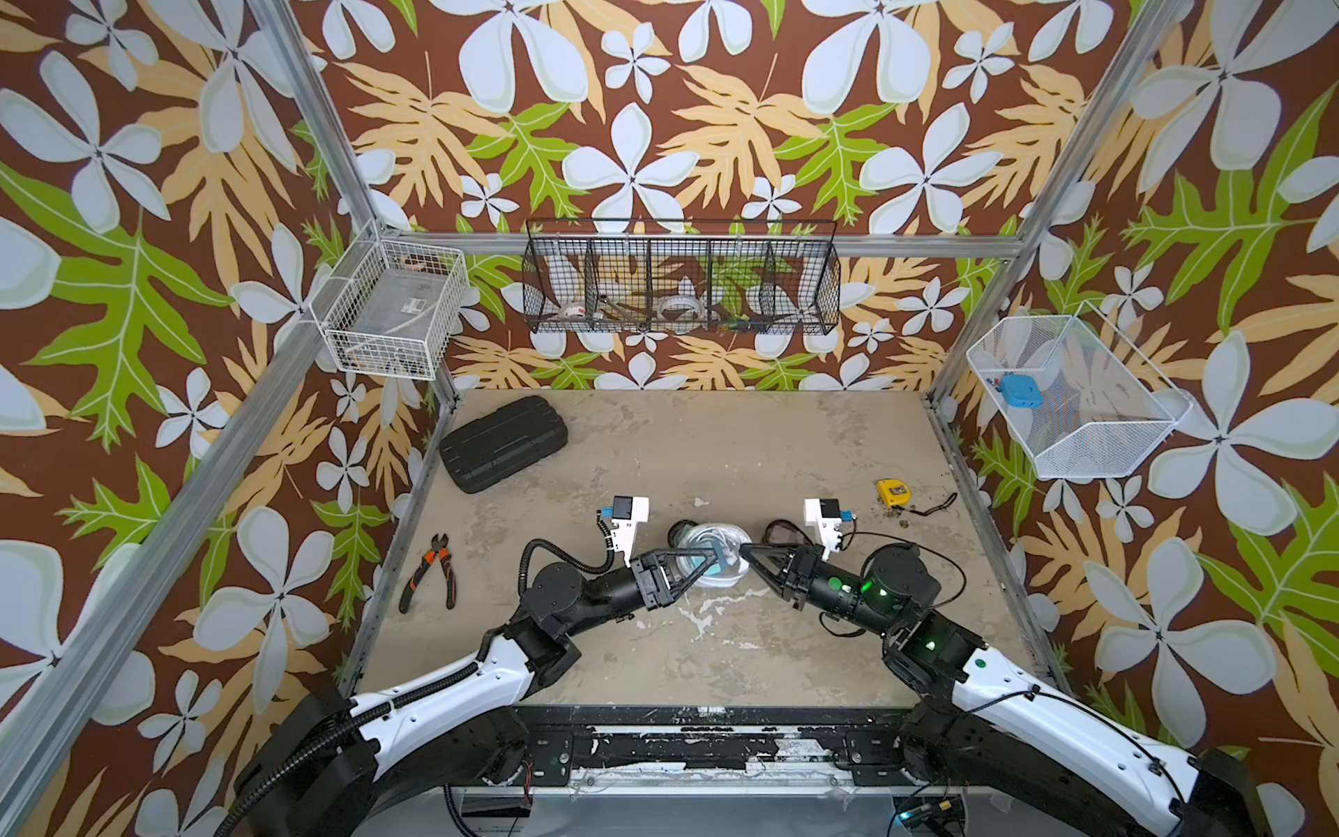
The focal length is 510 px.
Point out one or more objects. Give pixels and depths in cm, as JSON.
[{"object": "black wire basket", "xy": [757, 277], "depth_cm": 99.2}, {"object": "white wire basket", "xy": [387, 308], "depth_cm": 86.9}, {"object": "white mesh basket", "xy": [1082, 402], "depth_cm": 83.1}, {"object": "aluminium frame post", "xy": [375, 221], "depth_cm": 90.4}, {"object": "orange black pliers", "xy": [439, 543], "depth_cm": 97.6}, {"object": "black base rail", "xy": [874, 747], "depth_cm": 76.6}]
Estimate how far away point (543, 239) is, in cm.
92.9
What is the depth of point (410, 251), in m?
0.930
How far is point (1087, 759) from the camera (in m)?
0.463
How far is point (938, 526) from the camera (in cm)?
101.4
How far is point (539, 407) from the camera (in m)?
1.129
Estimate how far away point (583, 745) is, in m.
0.768
